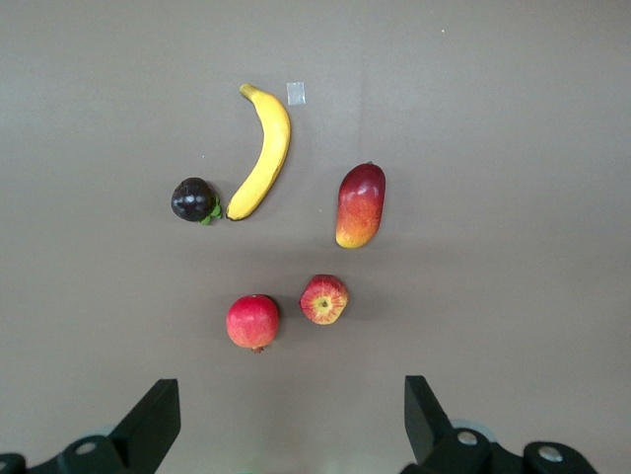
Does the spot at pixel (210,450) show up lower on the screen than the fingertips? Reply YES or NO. YES.
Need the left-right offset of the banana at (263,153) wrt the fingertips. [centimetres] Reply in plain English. The TCP must translate sideways to align with the banana at (263,153), by 6.6cm to the left.
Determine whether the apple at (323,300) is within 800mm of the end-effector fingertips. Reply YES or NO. YES
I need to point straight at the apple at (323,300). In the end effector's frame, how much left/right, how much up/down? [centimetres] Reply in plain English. The alignment correction needed for the apple at (323,300) in the end effector's frame is 1.7cm to the right and 5.4cm down.
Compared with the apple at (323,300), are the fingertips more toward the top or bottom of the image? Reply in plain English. The fingertips are nearer the bottom of the image than the apple at (323,300).
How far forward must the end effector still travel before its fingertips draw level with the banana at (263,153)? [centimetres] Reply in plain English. Ignoring sideways offset, the banana at (263,153) is ahead of the fingertips along the gripper's axis by 37.9cm.
